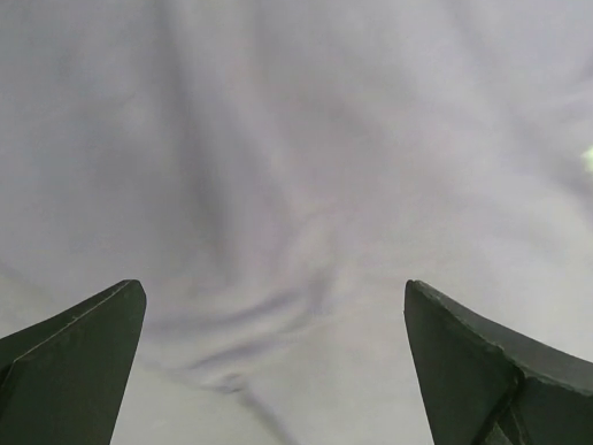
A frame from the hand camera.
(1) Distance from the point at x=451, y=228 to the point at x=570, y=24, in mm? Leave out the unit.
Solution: 130
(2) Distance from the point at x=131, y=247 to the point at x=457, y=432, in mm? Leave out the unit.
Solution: 161
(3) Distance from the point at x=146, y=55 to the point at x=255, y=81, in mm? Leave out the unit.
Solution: 50
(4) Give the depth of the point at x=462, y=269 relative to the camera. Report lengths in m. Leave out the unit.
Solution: 0.259
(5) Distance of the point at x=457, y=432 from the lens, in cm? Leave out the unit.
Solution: 10.3
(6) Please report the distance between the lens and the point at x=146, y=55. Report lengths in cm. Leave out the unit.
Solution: 19.6
